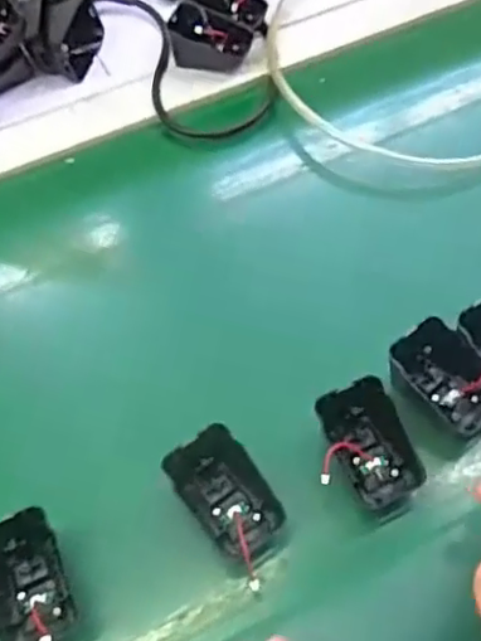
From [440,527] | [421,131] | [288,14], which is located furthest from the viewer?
[288,14]

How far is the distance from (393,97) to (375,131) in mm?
42

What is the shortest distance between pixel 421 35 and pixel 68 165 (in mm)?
328

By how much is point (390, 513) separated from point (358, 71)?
0.388m

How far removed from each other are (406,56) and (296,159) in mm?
143

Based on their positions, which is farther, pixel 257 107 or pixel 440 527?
pixel 257 107

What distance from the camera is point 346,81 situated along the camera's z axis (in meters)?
0.633

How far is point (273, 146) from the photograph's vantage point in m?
0.620

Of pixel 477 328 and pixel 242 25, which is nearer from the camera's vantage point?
pixel 477 328

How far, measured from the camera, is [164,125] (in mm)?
626

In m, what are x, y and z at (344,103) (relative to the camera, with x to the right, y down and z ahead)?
(0.085, -0.176, 0.616)

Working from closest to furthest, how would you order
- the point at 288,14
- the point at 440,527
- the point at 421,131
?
1. the point at 440,527
2. the point at 421,131
3. the point at 288,14

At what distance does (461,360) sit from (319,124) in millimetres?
248

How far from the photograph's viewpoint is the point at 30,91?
2.124 feet

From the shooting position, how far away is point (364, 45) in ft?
2.180

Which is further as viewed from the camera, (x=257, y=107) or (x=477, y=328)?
(x=257, y=107)

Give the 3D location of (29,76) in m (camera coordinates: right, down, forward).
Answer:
(-0.178, -0.207, 0.656)

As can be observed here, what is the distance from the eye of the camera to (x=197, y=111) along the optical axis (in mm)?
627

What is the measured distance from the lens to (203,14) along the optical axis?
642 mm

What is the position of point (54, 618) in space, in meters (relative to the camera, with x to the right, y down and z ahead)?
(-0.098, 0.157, 0.394)

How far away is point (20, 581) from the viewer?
409 mm

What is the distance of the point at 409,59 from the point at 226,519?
0.437 metres

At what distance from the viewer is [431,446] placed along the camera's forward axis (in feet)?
1.481
